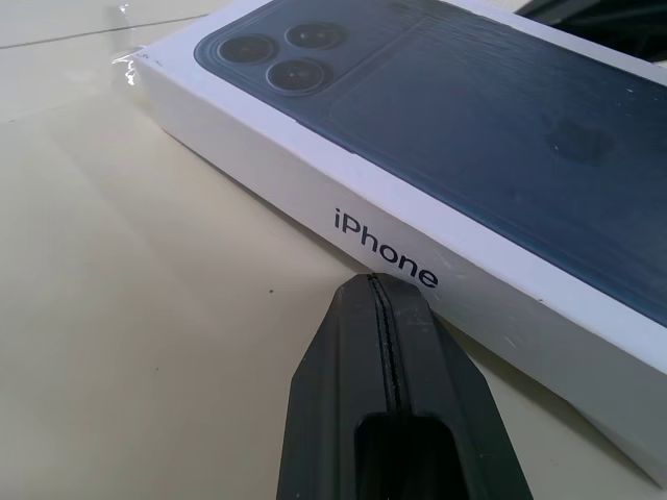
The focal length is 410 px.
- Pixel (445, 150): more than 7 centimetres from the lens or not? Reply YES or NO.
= YES
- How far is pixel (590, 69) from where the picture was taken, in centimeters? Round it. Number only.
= 11
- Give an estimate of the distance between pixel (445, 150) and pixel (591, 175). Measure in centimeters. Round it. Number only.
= 3
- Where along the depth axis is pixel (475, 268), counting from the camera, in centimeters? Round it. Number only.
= 7
